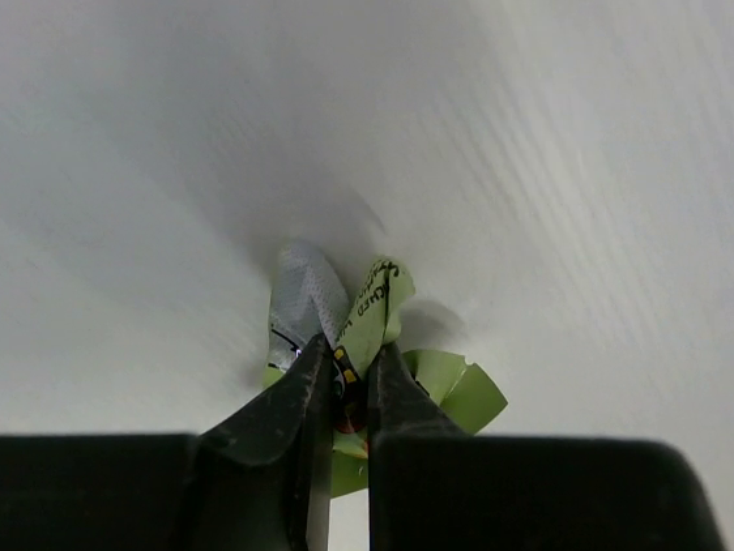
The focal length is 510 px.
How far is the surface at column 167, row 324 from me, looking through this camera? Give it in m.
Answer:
0.157 metres.
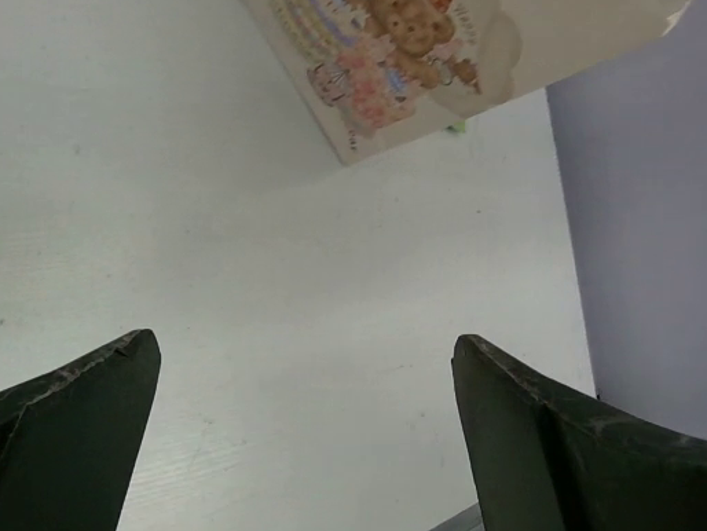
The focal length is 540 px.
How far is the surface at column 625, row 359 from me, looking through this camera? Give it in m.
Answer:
0.759 metres.
